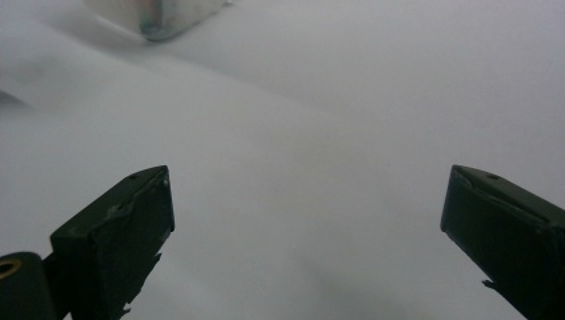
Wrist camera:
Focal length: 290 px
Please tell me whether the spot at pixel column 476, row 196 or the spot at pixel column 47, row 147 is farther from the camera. spot at pixel column 47, row 147
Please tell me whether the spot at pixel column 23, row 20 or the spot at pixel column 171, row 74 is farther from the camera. spot at pixel column 23, row 20
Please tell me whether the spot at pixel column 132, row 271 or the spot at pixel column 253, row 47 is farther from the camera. spot at pixel column 253, row 47
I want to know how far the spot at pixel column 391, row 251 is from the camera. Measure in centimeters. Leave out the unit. 16
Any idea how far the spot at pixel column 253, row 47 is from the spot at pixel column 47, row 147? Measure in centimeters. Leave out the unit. 19
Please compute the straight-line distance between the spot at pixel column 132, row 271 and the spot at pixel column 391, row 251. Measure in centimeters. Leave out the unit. 14
